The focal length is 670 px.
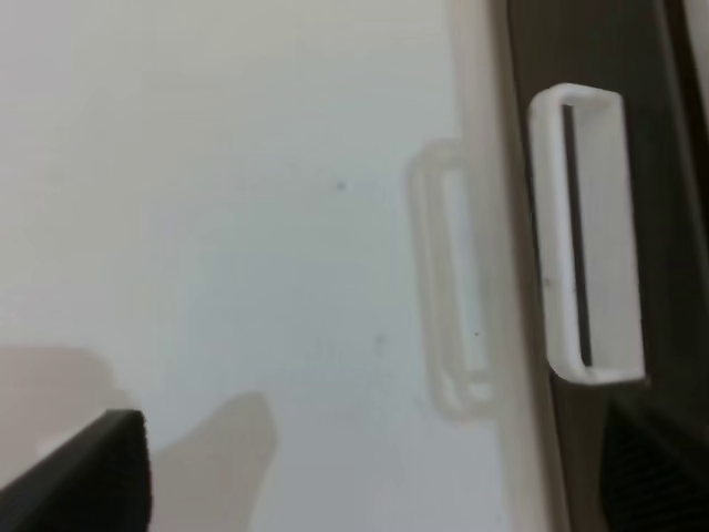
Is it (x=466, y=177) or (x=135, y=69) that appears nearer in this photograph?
(x=135, y=69)

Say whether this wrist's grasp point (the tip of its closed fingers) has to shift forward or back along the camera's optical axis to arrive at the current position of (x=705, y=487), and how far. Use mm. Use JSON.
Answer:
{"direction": "back", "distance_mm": 25}

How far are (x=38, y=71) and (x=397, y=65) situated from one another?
138 millimetres

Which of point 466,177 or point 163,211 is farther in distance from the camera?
point 466,177

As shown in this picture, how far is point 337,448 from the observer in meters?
0.249

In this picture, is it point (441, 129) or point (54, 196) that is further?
point (441, 129)

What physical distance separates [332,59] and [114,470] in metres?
0.196

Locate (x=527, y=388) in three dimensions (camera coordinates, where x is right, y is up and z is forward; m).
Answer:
(0.077, -0.052, 0.293)

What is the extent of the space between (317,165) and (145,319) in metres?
0.087

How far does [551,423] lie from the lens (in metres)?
0.298

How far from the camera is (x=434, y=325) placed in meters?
0.275

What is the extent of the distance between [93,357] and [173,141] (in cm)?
7.8

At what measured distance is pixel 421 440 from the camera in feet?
0.871

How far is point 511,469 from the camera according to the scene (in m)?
0.284

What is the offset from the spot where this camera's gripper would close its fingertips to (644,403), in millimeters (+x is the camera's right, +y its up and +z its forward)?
(45, 8, -6)

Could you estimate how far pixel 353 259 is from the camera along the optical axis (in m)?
0.261

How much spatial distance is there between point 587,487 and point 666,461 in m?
0.195

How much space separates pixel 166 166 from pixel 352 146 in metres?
0.074

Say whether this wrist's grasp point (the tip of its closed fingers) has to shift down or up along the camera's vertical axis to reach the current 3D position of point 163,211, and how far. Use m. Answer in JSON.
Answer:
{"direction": "up", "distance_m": 0.051}

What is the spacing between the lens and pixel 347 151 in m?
0.266

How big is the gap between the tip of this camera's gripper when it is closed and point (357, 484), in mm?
140

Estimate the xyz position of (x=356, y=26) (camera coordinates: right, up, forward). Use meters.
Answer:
(0.002, 0.100, 0.274)

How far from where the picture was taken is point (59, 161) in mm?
217

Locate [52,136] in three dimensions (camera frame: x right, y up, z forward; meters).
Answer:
(-0.097, 0.043, 0.217)

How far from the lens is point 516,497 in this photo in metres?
0.283
